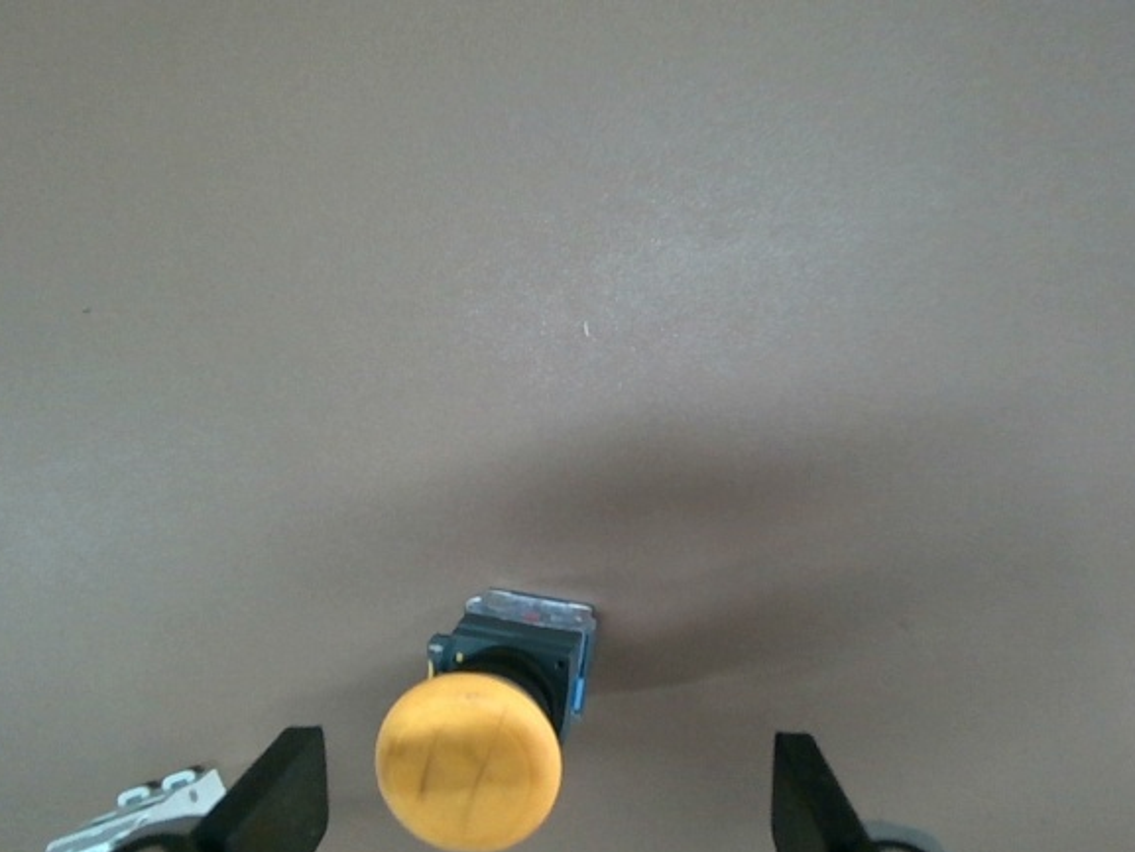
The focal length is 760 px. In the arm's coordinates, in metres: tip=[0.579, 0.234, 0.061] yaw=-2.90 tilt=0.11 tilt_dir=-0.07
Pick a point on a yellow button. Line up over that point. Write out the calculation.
Yellow button: pixel (467, 760)
Spot straight below the gripper: (556, 752)
Gap right in the picture ≈ -0.017 m
Gap up in the picture ≈ 0.003 m
Picture right, in the arm's axes = (cos(yaw), sin(yaw)) = (cos(-2.90), sin(-2.90)) = (-0.971, -0.239)
Picture up, in the arm's axes = (-sin(yaw), cos(yaw)) = (0.239, -0.971)
Move = gap right · picture right + gap up · picture up = -0.017 · (-0.971, -0.239) + 0.003 · (0.239, -0.971) = (0.017, 0.001) m
Target = tip + move = (0.579, 0.234) + (0.017, 0.001) = (0.596, 0.235) m
Length of the move = √(0.017² + 0.001²) = 0.017 m
Already lined up (within 0.02 m)? 0.017 < 0.02, so yes
